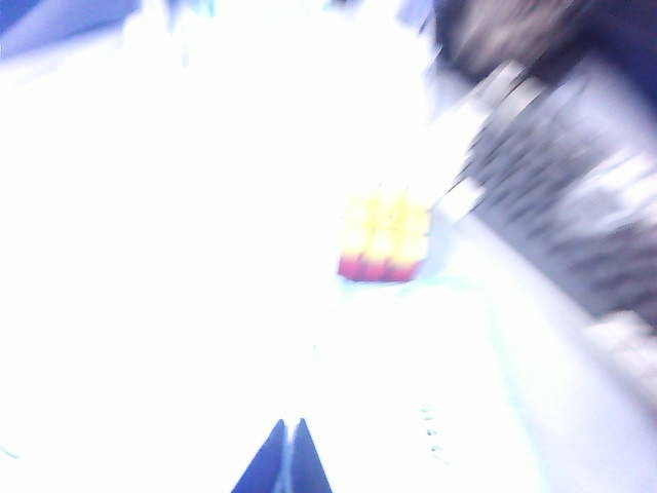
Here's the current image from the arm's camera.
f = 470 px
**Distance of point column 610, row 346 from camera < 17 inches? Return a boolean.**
true

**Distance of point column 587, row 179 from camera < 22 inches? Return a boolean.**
true

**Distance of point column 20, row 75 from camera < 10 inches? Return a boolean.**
false

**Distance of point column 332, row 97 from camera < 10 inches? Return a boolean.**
false

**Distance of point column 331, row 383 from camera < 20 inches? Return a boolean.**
true

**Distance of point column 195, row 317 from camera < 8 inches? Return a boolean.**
false

